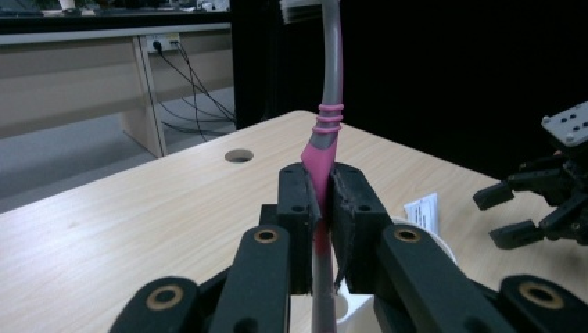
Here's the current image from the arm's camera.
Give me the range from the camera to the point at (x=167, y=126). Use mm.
2004mm.

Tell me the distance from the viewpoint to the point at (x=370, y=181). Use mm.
468mm.

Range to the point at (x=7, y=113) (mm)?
1154mm.

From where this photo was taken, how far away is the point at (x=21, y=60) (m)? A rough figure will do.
1.13m.

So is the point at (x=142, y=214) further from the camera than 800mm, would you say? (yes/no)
No.

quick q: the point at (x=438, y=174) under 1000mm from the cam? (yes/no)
Yes.

